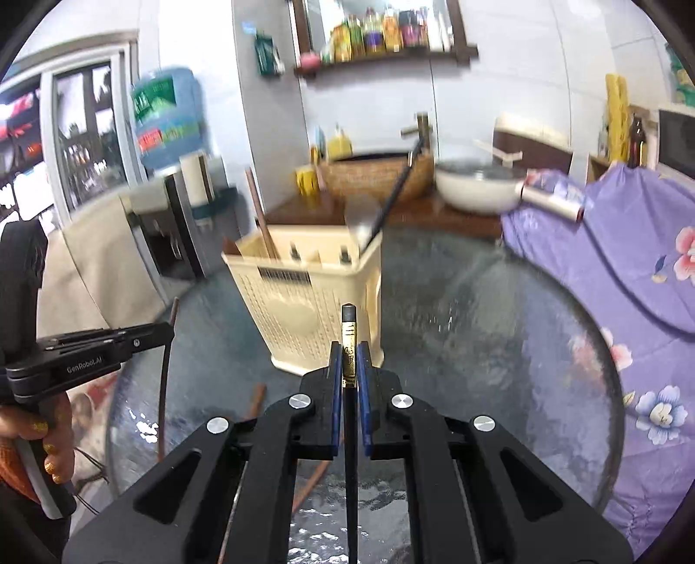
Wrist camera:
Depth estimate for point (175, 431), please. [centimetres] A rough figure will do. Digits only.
23

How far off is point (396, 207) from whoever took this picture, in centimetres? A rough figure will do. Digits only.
77

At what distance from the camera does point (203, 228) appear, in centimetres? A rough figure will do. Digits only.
81

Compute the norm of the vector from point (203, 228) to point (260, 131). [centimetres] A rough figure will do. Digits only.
41

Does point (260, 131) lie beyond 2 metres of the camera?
no

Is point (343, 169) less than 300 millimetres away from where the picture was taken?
no

